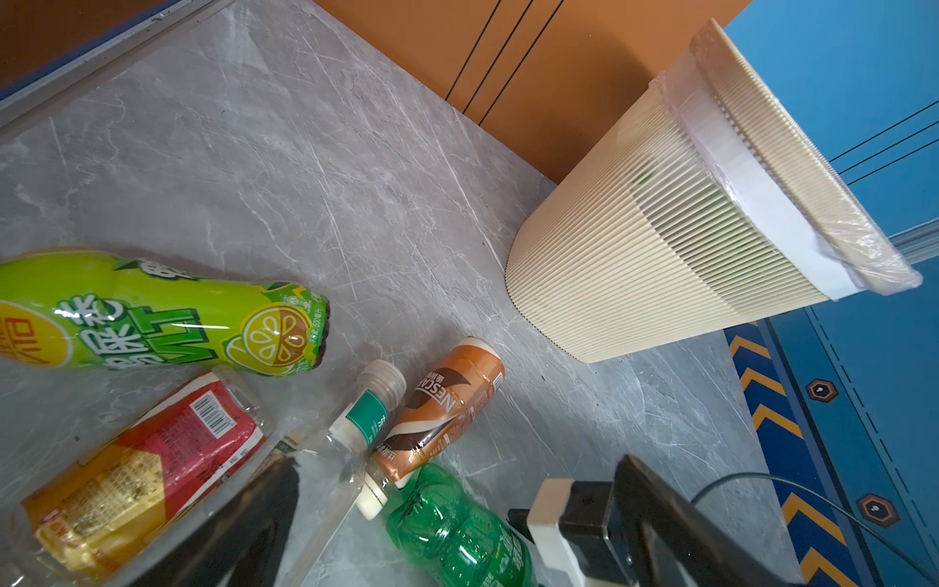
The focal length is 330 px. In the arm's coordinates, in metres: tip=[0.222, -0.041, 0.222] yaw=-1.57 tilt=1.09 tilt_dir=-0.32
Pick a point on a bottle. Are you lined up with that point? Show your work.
Bottle: at (89, 306)
Going straight down, the gripper lands at: (309, 490)
Gap right in the picture ≈ -0.144 m
Gap up in the picture ≈ 0.082 m
Picture right, in the arm's axes = (cos(yaw), sin(yaw)) = (cos(-1.57), sin(-1.57)) = (0.001, -1.000)
Picture up, in the arm's axes = (-sin(yaw), cos(yaw)) = (1.000, 0.001)
Move = gap right * picture right + gap up * picture up = -0.144 * (0.001, -1.000) + 0.082 * (1.000, 0.001) = (0.082, 0.144) m
Target = tip + move = (0.222, -0.041) + (0.082, 0.144) = (0.304, 0.103) m
Length of the move = sqrt(0.082^2 + 0.144^2) = 0.166 m
Lined up (within 0.02 m)? 0.166 >= 0.02, so no
